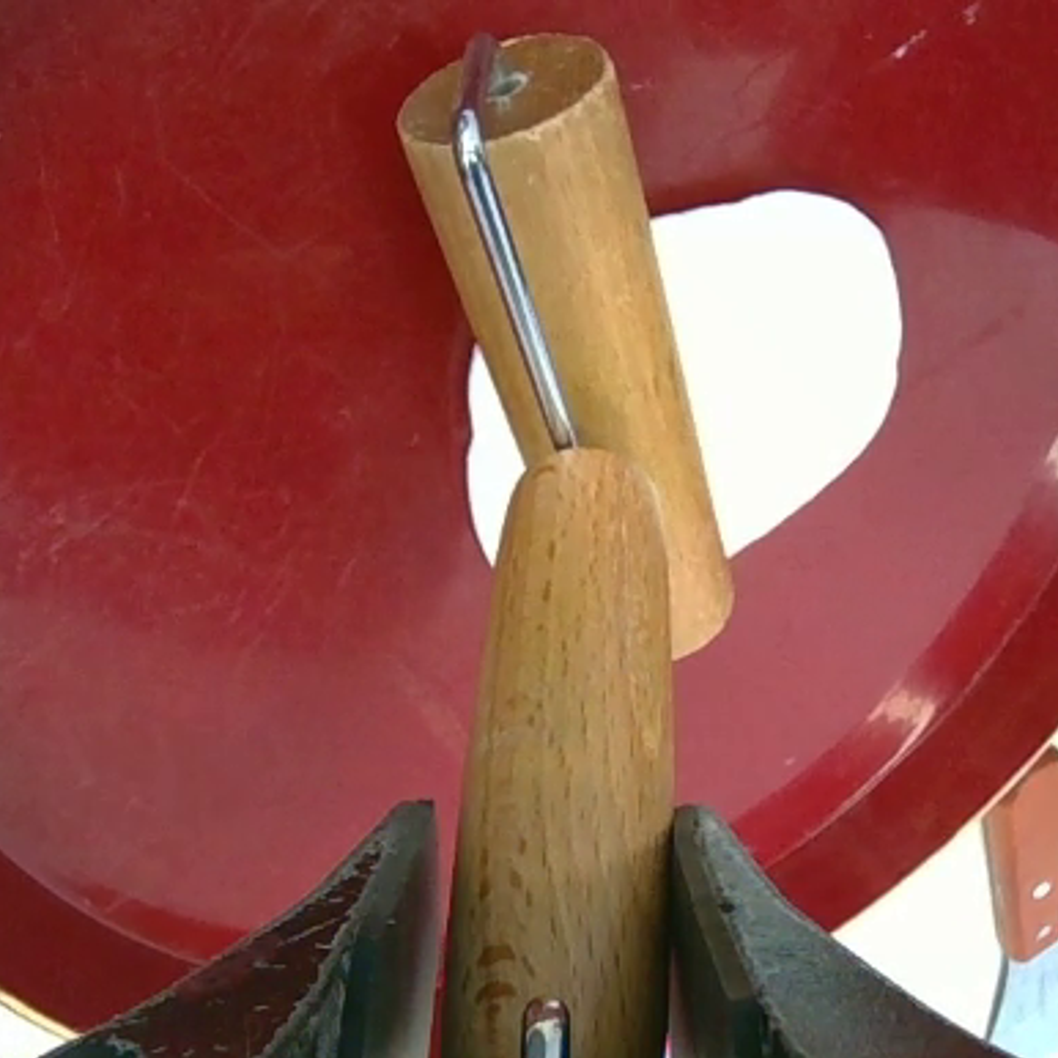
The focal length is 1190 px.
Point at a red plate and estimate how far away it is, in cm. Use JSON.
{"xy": [80, 335], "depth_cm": 17.8}
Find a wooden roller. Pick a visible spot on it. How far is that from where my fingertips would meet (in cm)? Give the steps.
Where the fingertips would meet: pixel (547, 830), depth ~ 14.9 cm
Wooden roller: pixel (566, 815), depth ~ 13.2 cm
Forward = object depth - fingertip depth = 13.2 - 14.9 = -1.7 cm
Right of the fingertips ~ 0.2 cm
Down from the fingertips ~ -0.4 cm
Distance = sqrt(forward**2 + right**2 + down**2) = sqrt((-1.7)**2 + 0.2**2 + (-0.4)**2) = 1.8 cm
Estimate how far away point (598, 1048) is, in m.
0.118
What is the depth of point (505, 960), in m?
0.122
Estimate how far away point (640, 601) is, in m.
0.159
